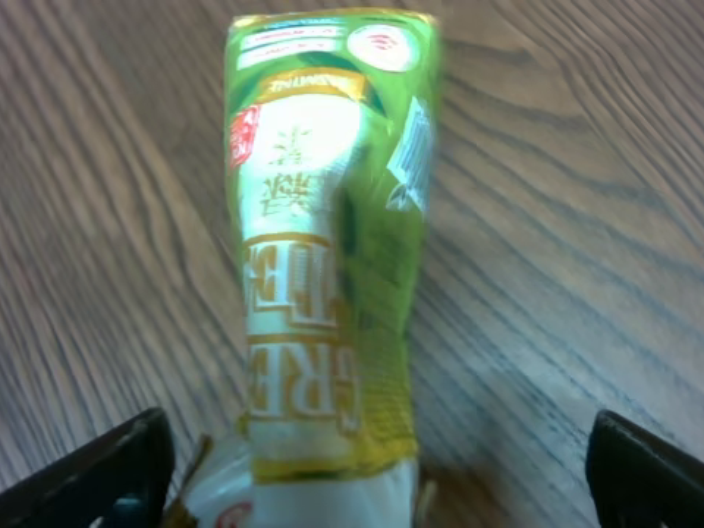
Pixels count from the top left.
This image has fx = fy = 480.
In camera coordinates, point column 25, row 169 has a depth of 16.2 cm.
The range from the camera to point column 156, row 49 is 16.8 cm.
Measured from the camera, point column 453, row 251 is 14.5 cm away.
Point column 453, row 46 sits 16.0 cm from the camera.
Of the pair point column 167, row 100 and point column 57, row 502, the one farther out is point column 167, row 100.
Point column 96, row 414 is at a depth of 14.2 cm.
